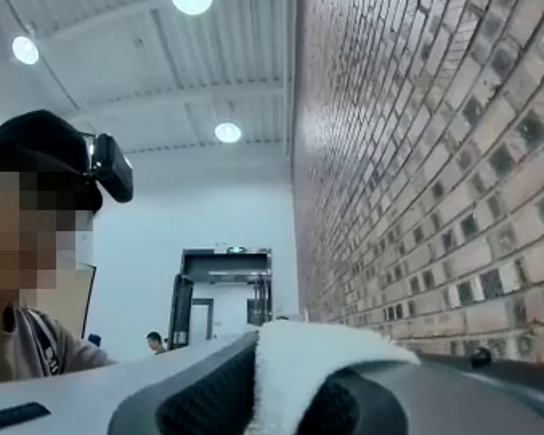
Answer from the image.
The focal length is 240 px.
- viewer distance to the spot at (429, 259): 55 centimeters.
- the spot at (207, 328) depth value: 474 centimeters.
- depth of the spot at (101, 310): 454 centimeters.
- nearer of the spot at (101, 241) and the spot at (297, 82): The spot at (297, 82).
